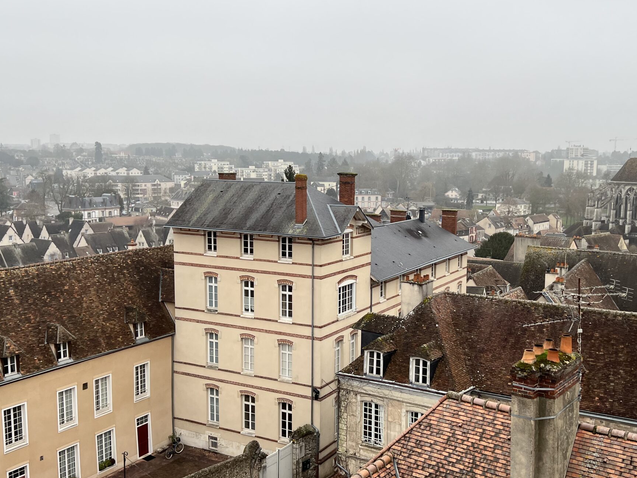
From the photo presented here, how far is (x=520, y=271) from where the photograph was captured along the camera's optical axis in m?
46.6

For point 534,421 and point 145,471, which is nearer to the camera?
point 534,421

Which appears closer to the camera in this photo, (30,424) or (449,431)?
(449,431)

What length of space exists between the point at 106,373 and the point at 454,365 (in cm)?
1456

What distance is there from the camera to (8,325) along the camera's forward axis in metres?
25.6

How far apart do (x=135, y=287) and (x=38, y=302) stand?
467 cm

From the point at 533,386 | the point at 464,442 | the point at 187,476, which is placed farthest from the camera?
the point at 187,476

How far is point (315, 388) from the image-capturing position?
89.4 feet

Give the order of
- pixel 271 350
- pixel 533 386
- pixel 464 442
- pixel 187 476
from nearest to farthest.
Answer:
pixel 533 386, pixel 464 442, pixel 187 476, pixel 271 350

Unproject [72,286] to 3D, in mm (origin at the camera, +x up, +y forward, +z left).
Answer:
(-2110, 28998, 10747)

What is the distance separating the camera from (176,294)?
3073cm

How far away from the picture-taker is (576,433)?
10636 mm

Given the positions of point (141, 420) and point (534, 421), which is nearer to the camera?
point (534, 421)

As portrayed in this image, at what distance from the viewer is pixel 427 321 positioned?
82.1 ft

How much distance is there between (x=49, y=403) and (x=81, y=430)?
6.68 feet

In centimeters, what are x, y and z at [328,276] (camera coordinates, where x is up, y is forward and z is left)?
(-160, 2718, -43)

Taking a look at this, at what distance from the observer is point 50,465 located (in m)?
25.6

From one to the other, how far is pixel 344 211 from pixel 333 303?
4.03m

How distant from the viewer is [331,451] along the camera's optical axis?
2830cm

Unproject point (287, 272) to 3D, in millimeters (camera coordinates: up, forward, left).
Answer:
(-1421, 27408, 1289)

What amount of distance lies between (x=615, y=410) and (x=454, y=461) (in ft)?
38.6

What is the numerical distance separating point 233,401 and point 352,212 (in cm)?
1015

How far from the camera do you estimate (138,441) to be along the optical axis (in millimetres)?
29395
